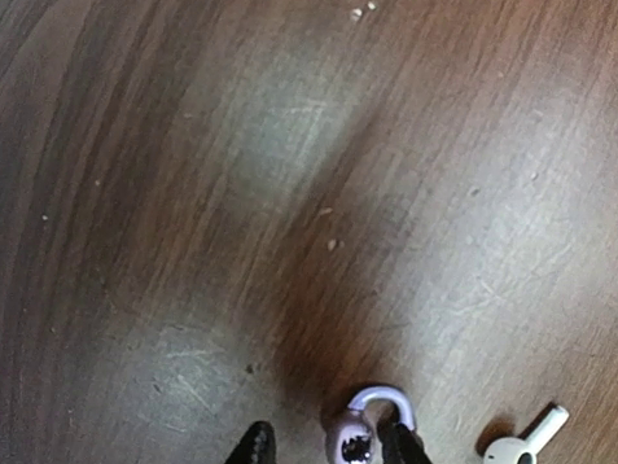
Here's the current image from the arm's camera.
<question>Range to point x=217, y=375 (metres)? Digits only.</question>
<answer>0.122</answer>
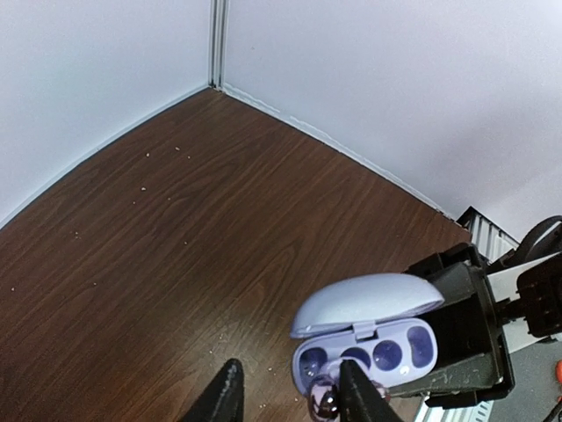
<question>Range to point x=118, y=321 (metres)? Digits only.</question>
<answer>0.329</answer>
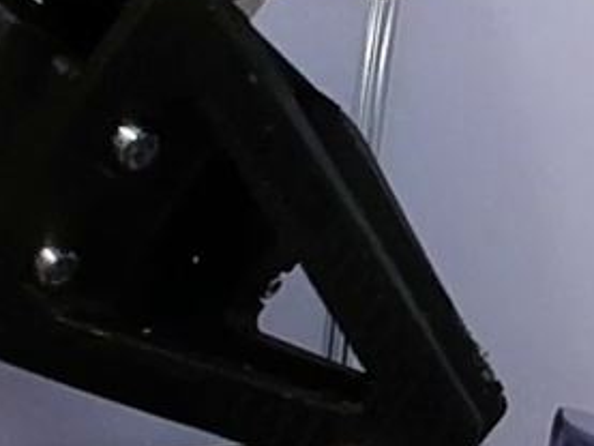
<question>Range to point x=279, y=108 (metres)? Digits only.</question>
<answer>0.101</answer>
